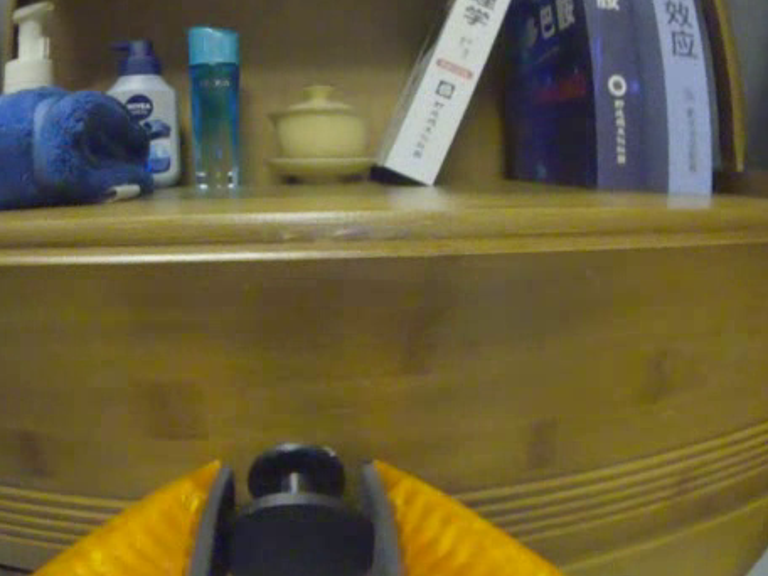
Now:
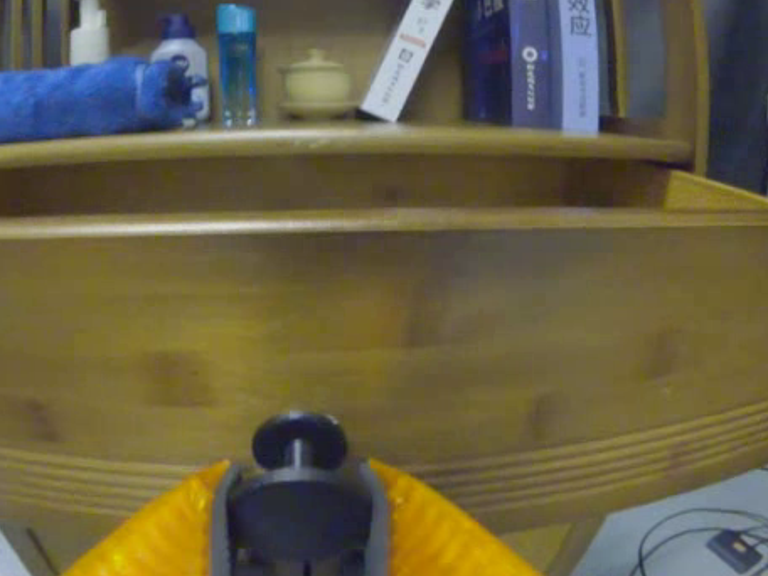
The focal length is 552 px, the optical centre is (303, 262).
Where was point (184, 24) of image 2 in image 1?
[147, 54]
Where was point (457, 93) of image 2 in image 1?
[497, 145]
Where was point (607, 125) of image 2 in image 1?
[722, 183]
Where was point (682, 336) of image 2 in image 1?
moved
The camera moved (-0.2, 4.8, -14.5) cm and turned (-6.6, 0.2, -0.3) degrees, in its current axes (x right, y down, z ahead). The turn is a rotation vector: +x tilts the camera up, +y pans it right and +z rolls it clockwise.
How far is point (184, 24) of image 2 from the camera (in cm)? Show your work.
In image 1: (147, 54)
Lens distortion: too large to triangulate
Estimated depth ≈ 52.8 cm
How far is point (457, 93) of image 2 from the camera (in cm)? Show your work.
In image 1: (497, 145)
Lens distortion: too large to triangulate
Estimated depth ≈ 60.9 cm
